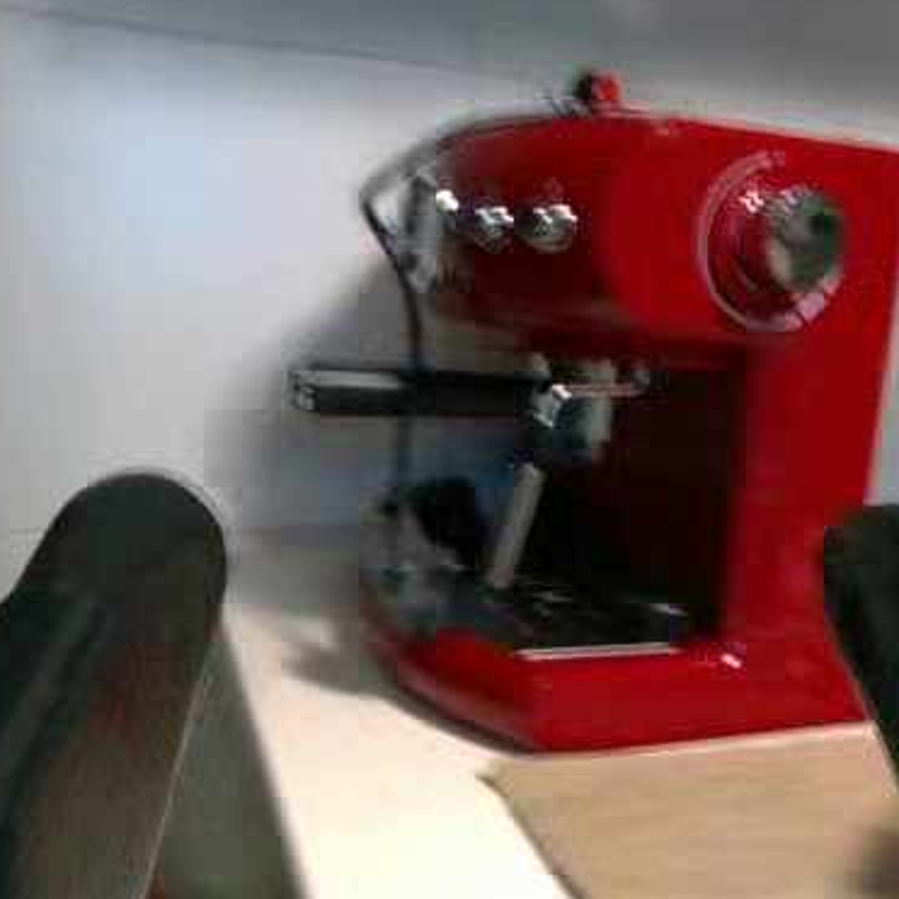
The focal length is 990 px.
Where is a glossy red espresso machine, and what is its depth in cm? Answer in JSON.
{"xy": [723, 301], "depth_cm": 40.7}
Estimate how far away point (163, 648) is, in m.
0.082
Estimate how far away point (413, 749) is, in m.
0.415
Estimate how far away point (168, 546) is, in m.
0.087
